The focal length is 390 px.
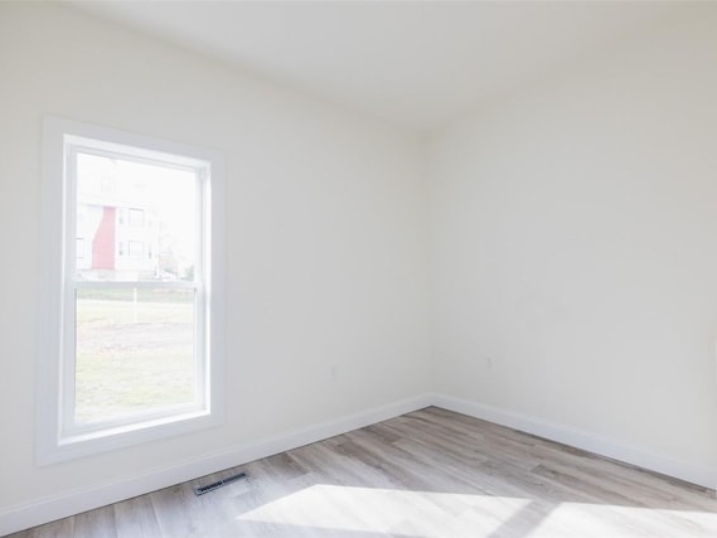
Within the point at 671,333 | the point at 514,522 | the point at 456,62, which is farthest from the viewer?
the point at 456,62

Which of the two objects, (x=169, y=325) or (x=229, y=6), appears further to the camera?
(x=169, y=325)

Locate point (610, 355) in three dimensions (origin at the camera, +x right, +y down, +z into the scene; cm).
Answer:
(181, 62, 271)

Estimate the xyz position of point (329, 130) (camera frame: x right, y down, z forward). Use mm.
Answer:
(-251, -1230, 3449)

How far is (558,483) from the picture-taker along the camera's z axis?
2350mm

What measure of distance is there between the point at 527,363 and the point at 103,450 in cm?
306

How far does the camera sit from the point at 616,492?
222cm

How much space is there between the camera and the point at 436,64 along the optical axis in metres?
2.91

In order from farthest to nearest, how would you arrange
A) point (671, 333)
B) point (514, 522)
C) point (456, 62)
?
1. point (456, 62)
2. point (671, 333)
3. point (514, 522)

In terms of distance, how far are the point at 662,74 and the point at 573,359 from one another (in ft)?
6.74

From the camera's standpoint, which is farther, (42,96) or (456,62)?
(456,62)

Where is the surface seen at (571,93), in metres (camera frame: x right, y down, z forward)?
(1.66, -1.36, 2.95)

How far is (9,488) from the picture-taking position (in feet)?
6.83

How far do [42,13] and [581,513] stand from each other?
4.05m

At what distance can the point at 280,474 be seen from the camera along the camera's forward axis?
2630 mm

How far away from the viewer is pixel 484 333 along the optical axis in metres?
3.60

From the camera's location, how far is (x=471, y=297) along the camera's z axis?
12.2 ft

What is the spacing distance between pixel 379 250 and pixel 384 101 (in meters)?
1.35

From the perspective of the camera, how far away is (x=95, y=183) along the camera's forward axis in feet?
8.22

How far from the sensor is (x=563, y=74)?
2992mm

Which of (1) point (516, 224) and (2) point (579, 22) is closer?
(2) point (579, 22)

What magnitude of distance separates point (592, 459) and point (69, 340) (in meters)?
3.47

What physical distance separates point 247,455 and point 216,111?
8.14 ft
